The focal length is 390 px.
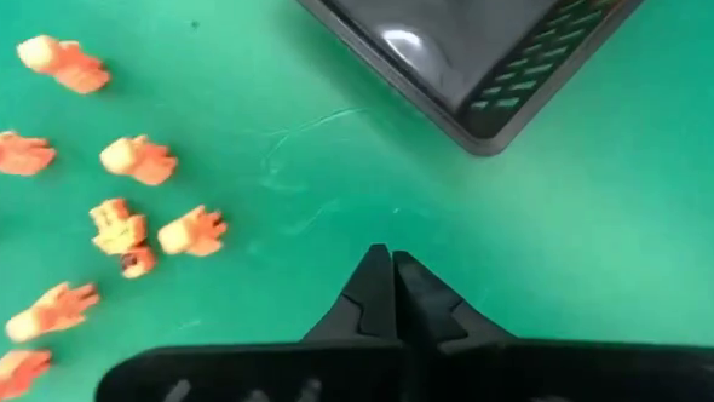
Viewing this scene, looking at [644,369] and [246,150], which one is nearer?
[644,369]

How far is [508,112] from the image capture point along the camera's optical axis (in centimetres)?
11.0

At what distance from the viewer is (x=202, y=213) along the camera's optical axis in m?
0.161

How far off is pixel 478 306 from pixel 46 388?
0.210 metres

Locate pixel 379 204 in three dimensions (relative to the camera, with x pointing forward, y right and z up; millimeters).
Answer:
(166, 9, -1)

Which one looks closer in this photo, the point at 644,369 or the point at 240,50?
the point at 644,369

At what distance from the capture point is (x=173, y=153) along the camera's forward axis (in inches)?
6.77

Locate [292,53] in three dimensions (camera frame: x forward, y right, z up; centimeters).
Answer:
(16.4, -2.7, 6.1)

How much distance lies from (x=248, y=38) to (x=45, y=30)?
0.307 ft

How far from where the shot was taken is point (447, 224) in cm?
16.4

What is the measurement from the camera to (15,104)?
6.94 inches

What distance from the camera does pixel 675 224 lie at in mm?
156

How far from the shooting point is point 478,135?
11.1 centimetres

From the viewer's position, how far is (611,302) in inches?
6.32

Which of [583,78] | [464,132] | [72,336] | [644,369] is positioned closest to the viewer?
[644,369]

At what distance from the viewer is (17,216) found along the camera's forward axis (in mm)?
181

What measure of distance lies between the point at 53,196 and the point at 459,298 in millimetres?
192

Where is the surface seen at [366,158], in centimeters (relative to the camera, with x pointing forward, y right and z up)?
(16.5, 0.4, 1.8)

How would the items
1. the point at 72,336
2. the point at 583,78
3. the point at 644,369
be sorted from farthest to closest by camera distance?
the point at 72,336 > the point at 583,78 > the point at 644,369

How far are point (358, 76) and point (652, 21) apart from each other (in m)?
0.114

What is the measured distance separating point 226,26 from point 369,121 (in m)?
0.073

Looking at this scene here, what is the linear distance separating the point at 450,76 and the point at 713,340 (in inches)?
5.86
